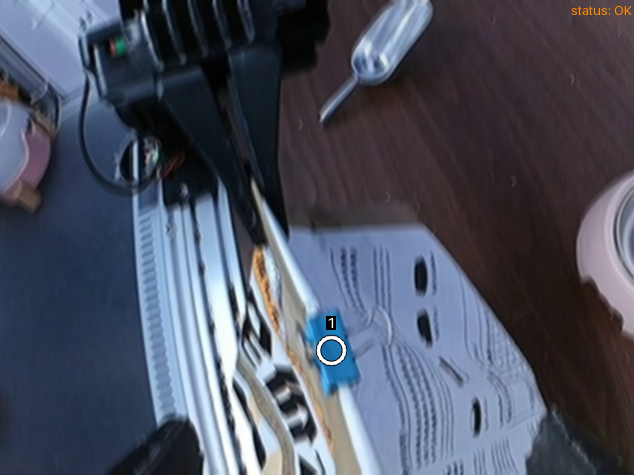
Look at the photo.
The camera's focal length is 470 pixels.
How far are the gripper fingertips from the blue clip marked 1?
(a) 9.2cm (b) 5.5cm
b
